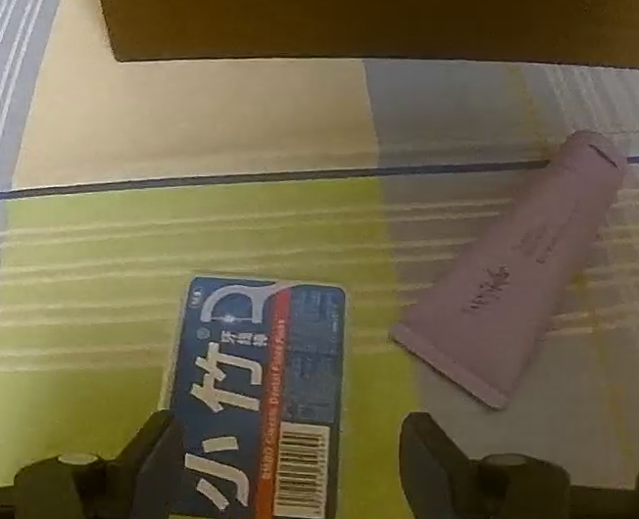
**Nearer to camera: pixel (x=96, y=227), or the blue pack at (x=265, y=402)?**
the blue pack at (x=265, y=402)

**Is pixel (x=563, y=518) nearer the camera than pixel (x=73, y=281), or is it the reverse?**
pixel (x=563, y=518)

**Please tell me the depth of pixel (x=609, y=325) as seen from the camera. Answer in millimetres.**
around 255 mm

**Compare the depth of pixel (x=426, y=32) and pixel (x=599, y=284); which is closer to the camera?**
pixel (x=599, y=284)

